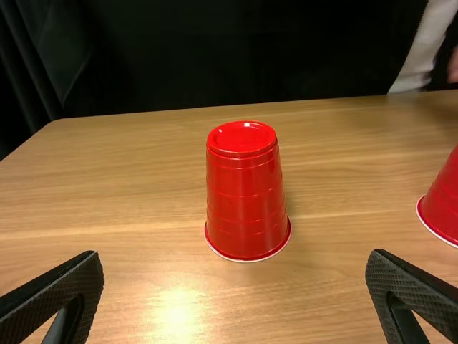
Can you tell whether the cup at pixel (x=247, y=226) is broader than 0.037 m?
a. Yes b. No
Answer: a.
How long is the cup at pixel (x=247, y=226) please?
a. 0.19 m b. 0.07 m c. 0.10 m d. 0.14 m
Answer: d.
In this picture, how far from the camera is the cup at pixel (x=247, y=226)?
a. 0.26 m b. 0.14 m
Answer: a.
